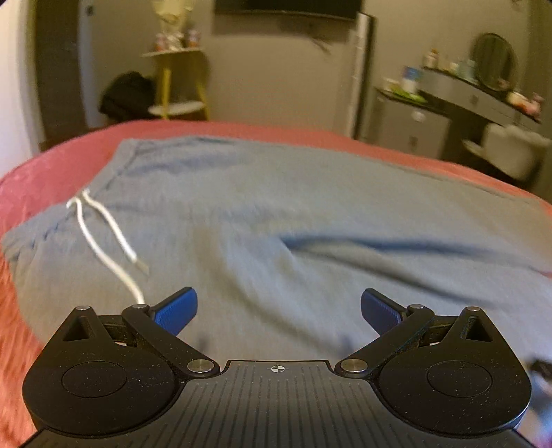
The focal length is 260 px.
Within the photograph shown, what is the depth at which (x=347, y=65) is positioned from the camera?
153.8cm

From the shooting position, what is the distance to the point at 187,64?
1636 mm

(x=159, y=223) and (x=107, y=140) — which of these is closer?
(x=159, y=223)

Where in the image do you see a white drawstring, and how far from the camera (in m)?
(92, 241), 0.244 m

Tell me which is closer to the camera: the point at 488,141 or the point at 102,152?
the point at 102,152

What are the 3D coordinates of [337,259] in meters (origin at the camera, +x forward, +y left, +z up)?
(0.254, -0.061, -0.036)

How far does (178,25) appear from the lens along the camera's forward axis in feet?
4.11

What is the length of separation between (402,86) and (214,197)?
1.78m

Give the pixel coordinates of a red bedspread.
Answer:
(39, 179)

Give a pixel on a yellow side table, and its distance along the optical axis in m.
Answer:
[179, 81], 1.718 m

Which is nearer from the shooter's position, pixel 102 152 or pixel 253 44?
pixel 102 152

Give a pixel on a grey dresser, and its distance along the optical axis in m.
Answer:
[467, 99], 1.147 m

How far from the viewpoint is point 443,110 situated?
4.254ft

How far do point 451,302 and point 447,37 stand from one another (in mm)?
2015

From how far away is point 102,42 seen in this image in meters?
1.49

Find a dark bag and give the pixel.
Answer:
[126,95]

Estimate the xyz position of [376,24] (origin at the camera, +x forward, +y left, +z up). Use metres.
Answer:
(1.292, -0.682, 1.381)

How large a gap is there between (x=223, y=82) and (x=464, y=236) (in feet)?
6.36

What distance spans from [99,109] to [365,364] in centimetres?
229.3

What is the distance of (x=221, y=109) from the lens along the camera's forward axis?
1862 mm

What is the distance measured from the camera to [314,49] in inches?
59.58

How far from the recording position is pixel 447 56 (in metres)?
1.26
